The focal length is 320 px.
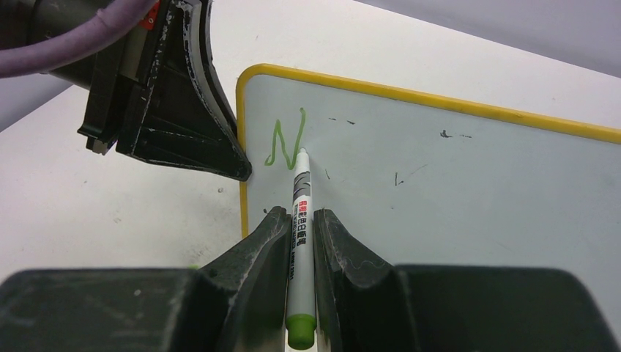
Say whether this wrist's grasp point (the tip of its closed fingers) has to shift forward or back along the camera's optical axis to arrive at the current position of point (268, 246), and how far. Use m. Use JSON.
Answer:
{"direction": "back", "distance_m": 0.057}

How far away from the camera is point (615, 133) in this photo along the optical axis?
149mm

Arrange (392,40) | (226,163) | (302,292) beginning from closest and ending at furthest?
(302,292), (226,163), (392,40)

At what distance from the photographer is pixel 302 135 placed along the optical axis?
0.690ft

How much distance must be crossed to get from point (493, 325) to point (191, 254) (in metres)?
0.361

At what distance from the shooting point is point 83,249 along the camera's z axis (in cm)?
36.4

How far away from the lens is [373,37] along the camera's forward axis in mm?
548

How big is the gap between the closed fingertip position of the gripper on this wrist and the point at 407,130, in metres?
0.084

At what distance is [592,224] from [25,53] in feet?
0.869

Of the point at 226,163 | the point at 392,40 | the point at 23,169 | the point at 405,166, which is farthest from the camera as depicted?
the point at 392,40

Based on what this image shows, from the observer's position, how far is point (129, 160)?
432 millimetres

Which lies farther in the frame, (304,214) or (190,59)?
(190,59)

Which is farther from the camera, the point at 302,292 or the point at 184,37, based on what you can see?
the point at 184,37

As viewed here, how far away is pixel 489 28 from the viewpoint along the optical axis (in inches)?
20.85

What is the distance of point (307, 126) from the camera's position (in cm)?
20.6

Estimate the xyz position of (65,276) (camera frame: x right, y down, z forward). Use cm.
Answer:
(-2.4, 1.0, 3.1)

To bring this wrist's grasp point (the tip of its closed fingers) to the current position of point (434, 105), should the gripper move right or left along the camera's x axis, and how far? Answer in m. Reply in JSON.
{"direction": "right", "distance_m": 0.072}

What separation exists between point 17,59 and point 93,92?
7.8 centimetres

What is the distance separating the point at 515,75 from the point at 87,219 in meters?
0.623

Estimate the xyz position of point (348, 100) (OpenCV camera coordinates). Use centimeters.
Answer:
(2.4, -4.5, 18.9)

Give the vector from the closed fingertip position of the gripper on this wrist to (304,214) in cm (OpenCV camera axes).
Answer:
(0.1, 0.0, -0.3)

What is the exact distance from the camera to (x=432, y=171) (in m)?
0.194

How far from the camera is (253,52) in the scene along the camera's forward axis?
546mm

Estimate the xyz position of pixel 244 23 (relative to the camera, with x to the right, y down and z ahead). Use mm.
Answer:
(-121, -285, 596)

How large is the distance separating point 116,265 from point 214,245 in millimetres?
110

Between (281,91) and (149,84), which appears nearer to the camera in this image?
(149,84)

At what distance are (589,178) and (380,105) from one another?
0.117 meters
